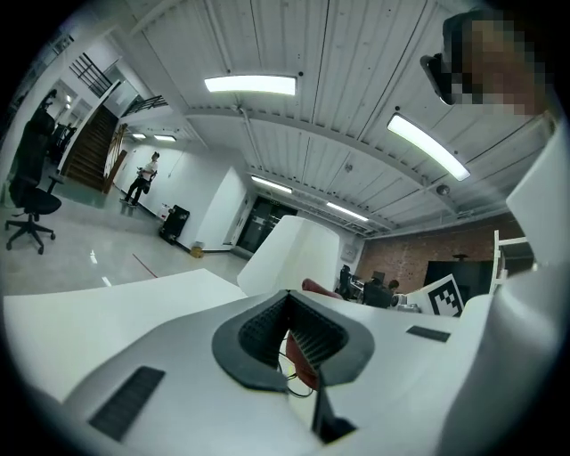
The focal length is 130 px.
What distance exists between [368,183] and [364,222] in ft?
6.340

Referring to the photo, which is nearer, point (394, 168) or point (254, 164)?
point (394, 168)

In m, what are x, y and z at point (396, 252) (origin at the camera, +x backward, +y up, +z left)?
(-3.042, -0.732, -3.054)

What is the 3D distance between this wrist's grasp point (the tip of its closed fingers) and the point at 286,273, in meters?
0.101

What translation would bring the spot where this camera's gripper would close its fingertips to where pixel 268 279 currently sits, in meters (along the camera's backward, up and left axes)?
(-0.100, -0.034, 0.036)

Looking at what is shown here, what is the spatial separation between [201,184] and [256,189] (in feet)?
6.843

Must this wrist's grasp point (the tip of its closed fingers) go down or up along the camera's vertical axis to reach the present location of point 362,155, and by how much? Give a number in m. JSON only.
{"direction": "up", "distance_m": 1.114}

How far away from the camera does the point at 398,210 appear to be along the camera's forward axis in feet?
9.106

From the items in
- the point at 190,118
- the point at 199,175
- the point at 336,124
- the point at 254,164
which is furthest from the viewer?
the point at 254,164

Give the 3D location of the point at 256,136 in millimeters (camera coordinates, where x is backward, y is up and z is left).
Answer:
(-2457, 1859, 598)

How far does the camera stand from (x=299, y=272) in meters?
0.210

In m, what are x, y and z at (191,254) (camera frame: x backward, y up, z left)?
(-2.677, -0.652, 2.175)

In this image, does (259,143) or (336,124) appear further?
(259,143)

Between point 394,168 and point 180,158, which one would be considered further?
point 180,158

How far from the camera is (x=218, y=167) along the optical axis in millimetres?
3027

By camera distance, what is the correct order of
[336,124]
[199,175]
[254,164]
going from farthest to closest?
[254,164], [199,175], [336,124]

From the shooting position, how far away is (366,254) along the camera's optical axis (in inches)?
172.12

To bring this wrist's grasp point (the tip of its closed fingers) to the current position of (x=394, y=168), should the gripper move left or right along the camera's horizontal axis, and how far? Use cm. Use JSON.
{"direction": "right", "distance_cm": 163.3}

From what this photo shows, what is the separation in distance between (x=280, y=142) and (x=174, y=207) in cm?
295.6

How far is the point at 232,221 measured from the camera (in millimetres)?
4164

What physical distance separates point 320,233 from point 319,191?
143.89 inches

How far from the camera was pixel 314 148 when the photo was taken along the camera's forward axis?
2.234 m

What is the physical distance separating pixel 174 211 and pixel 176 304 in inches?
136.27

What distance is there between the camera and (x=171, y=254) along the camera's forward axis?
217.9cm

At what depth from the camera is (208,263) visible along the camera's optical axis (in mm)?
2794

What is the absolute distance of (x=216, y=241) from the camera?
3.691m

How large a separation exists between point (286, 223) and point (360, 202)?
3654 mm
